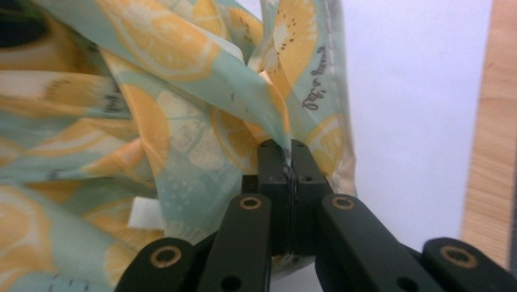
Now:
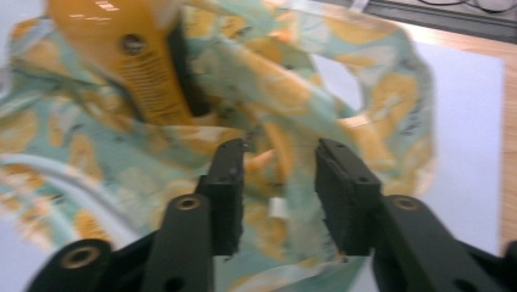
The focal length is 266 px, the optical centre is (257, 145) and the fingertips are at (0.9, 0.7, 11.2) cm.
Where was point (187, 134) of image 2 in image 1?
out of view
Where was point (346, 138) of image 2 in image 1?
[233, 103]
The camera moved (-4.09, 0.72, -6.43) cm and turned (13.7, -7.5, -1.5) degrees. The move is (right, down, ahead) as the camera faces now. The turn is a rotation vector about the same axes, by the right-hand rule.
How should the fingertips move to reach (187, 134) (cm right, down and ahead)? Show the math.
In image 1: out of view, so can't triangulate
Depth: about 17.3 cm
Right of the camera = (x - centre x) * depth / focal length = (187 - 257) * 17.3 / 266 = -4.6 cm
Down from the camera = (y - centre y) * depth / focal length = (134 - 145) * 17.3 / 266 = -0.7 cm
From the fingertips = (right, down, depth) - fingertips = (-4.6, -0.7, 17.3) - (0.9, 0.7, 11.2) = (-5.5, -1.4, 6.1) cm
Would closing now pinch that exact spot? no
